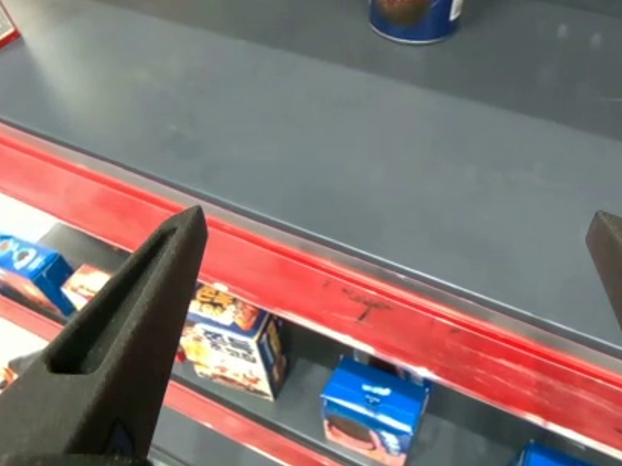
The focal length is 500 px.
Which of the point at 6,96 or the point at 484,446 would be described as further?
the point at 484,446

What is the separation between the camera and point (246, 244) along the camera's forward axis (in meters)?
0.287

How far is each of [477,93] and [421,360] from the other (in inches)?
7.36

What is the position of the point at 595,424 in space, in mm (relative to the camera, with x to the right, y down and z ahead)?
(151, 102, 247)

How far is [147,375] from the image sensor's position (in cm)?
9.3

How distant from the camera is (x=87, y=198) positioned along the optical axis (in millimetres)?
323

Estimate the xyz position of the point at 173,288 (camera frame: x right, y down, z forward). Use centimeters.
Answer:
(-2.8, 1.1, 10.5)

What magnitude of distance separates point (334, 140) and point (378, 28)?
12.2 cm

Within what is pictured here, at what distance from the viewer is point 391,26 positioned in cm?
36.2

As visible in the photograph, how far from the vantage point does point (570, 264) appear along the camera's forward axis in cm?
25.0

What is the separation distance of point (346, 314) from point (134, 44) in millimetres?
250

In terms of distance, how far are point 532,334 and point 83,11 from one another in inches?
15.77

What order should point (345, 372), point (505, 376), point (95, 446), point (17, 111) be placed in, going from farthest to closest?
point (345, 372), point (17, 111), point (505, 376), point (95, 446)

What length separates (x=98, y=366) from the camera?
8.4 centimetres

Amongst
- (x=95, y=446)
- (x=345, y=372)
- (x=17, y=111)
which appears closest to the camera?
(x=95, y=446)

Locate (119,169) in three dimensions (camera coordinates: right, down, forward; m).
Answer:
(-0.111, -0.037, 0.300)

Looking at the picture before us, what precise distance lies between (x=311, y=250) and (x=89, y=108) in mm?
178

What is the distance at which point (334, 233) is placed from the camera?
0.867 feet

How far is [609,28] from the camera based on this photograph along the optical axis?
1.238ft

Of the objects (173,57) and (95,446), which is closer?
(95,446)

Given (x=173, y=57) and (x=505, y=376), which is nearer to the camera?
(x=505, y=376)

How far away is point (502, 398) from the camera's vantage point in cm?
26.6
